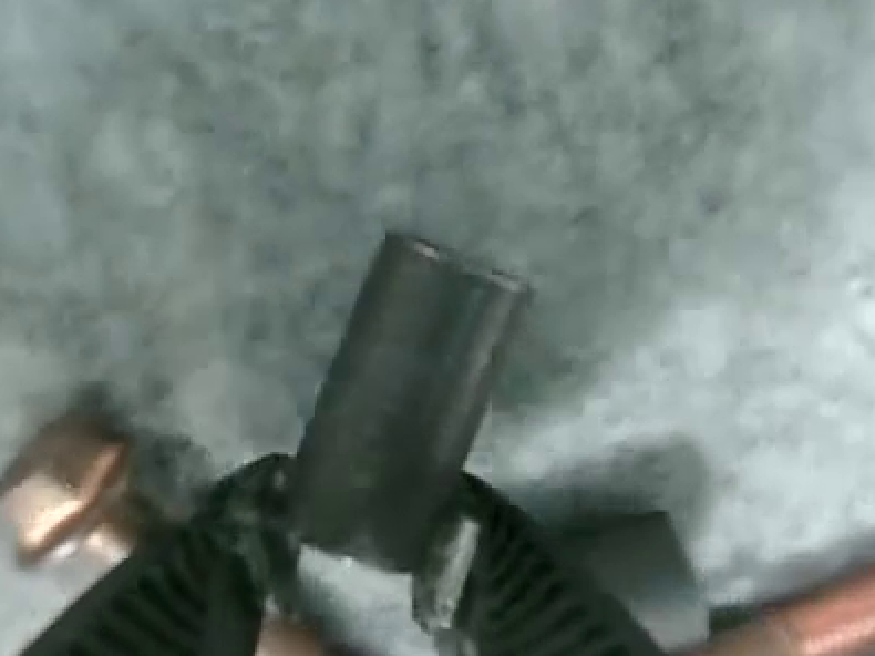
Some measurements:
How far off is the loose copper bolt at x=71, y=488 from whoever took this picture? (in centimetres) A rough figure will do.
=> The camera is 11 centimetres from the loose copper bolt at x=71, y=488.
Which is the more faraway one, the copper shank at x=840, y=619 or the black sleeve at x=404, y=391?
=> My answer is the copper shank.
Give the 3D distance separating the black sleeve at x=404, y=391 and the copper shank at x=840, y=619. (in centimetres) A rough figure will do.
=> Around 8 centimetres, point to point.
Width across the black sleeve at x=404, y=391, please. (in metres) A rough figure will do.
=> Around 0.02 metres across.
